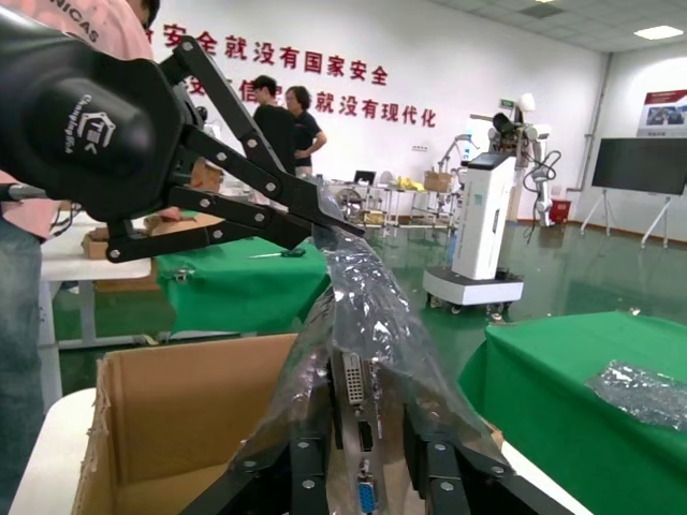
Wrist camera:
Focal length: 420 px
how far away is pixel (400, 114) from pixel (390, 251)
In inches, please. around 91.6 inches
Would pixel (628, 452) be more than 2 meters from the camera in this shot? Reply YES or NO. NO
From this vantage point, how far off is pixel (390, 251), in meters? around 4.685 meters
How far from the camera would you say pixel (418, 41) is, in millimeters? around 5779 millimeters
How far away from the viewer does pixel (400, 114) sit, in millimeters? around 5907 millimeters
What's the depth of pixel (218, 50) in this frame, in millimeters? around 5112 millimeters
